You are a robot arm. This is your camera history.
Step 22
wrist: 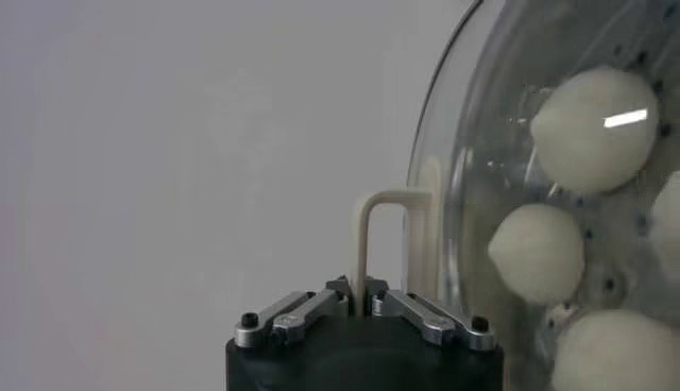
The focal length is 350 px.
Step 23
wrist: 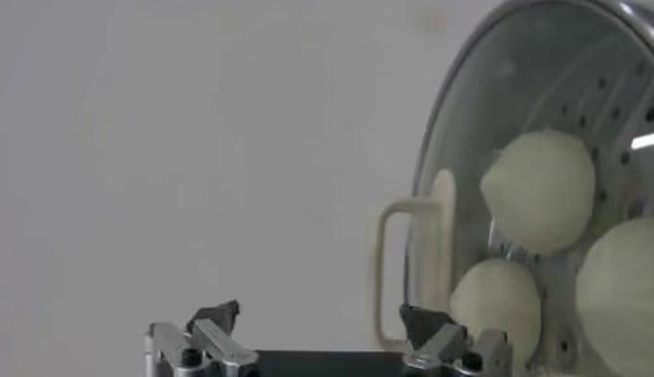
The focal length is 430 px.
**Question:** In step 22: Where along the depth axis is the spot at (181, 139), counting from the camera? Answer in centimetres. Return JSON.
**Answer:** {"estimate_cm": 52.3}

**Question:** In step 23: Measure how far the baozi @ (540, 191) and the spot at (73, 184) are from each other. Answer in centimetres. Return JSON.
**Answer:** {"estimate_cm": 54.9}

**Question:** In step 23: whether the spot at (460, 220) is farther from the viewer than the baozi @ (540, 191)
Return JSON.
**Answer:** {"estimate": true}

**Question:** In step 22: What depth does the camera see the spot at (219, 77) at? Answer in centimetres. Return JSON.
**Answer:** {"estimate_cm": 53.0}

